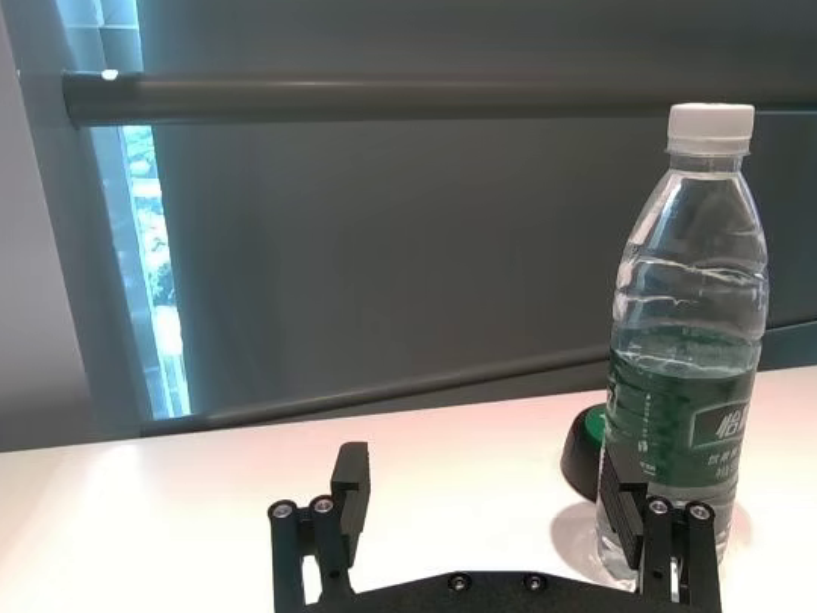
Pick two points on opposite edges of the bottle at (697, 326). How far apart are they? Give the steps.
Actual size ≈ 6.0 cm
Opposite edges: (613, 313), (761, 336)
Size in pixels = sqrt((761 - 613)^2 + (336 - 313)^2) = 150 px
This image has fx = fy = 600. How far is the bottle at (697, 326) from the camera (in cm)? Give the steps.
Depth = focal length * actual size / size in pixels = 600 * 6.0 / 150 = 24.0 cm
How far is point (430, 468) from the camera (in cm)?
38.6
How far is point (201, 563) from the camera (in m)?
0.307
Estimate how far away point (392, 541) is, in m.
0.324
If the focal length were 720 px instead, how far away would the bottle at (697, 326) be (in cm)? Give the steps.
Depth = focal length * actual size / size in pixels = 720 * 6.0 / 150 = 28.8 cm
